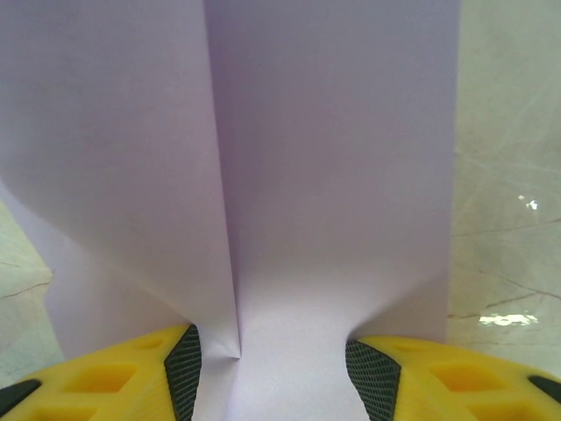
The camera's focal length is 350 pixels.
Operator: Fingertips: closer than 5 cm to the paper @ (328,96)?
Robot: no
